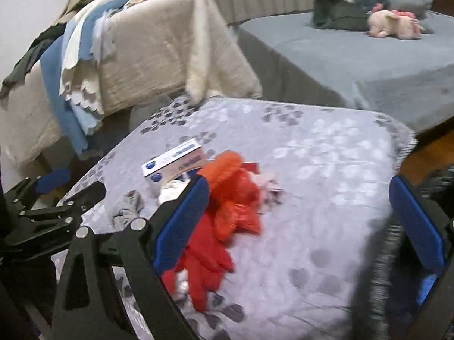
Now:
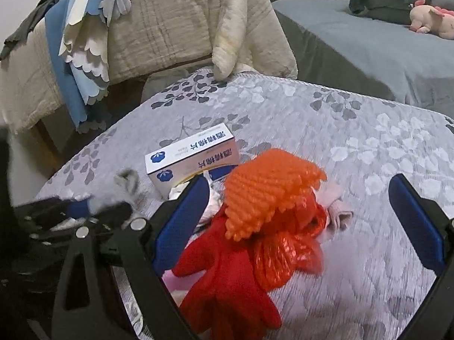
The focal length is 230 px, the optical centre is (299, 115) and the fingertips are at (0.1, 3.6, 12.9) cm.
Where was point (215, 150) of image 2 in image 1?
[189, 157]
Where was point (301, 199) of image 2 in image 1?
[239, 178]
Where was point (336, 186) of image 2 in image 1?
[270, 173]
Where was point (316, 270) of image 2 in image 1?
[257, 230]
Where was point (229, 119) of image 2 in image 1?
[202, 135]
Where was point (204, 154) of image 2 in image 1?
[181, 160]
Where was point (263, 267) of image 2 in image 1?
[218, 228]
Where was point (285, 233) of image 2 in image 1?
[229, 202]
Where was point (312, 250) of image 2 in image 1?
[249, 213]
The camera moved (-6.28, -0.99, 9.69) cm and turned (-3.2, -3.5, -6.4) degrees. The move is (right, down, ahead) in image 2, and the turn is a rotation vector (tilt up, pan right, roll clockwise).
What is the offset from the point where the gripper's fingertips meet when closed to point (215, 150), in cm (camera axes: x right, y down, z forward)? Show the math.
Same point in image 1: (189, 157)
Lens distortion: large, but it mostly cancels out here
Corrected for the turn = (189, 157) rotated by (3.2, 3.5, 6.4) degrees = (203, 132)
Parallax in y = 132 - 150 = -18 px
Pixels from centre = 132 - 115 = 17 px
Depth = (focal length × move down - pixels from centre × move ahead) / parallax = (230 × (-0.99) - 17 × 9.69) / (-18) = (-227.7 - 164.73) / (-18) = -392.43 / (-18) = 21.8 cm
Right of the camera ≈ -8.5 cm
Down from the camera ≈ 3.5 cm
From the fingertips = (right, down, depth) - fingertips = (-8.5, 3.5, 21.8) - (0.1, 3.6, 12.9) = (-8.6, -0.1, 8.9) cm
If I closed now, would that point be between the fingertips? no
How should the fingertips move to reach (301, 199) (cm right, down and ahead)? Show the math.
Same point in image 1: (239, 178)
Lens distortion: too large to triangulate
Depth by eye ≈ 12.6 cm
Right of the camera ≈ 0.1 cm
Down from the camera ≈ 4.8 cm
From the fingertips = (right, down, depth) - fingertips = (0.1, 4.8, 12.6) - (0.1, 3.6, 12.9) = (0.0, 1.2, -0.3) cm
If I closed now, would that point be between the fingertips? maybe
